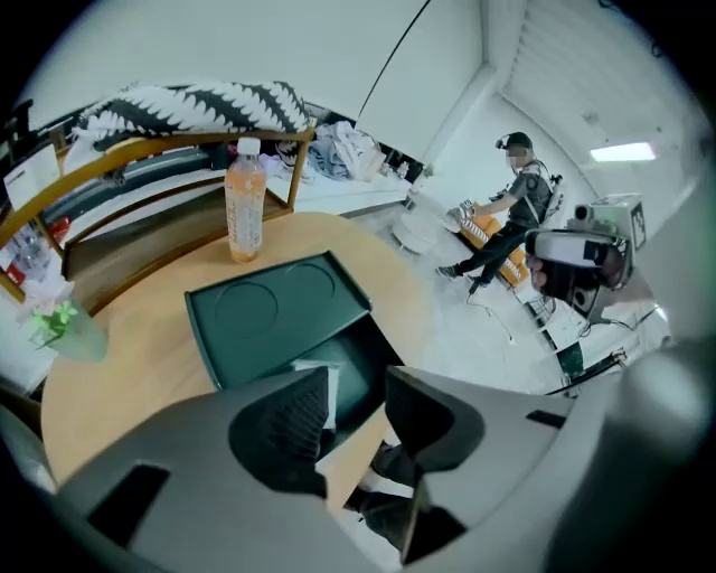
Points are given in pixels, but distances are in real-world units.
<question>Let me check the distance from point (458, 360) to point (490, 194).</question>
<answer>328.4 centimetres.</answer>
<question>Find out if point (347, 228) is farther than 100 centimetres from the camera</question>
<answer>No.</answer>
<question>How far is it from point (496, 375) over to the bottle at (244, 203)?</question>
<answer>179.1 centimetres.</answer>
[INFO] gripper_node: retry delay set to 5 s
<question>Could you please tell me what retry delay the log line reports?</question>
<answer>The log line reports a retry delay of 5 s.</answer>
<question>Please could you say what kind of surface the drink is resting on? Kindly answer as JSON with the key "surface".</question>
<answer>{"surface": "light wooden table"}</answer>
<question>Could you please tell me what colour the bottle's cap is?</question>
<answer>White</answer>
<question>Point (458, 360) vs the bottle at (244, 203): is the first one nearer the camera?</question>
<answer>No.</answer>
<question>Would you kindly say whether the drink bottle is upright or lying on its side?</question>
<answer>The drink bottle is standing upright.</answer>
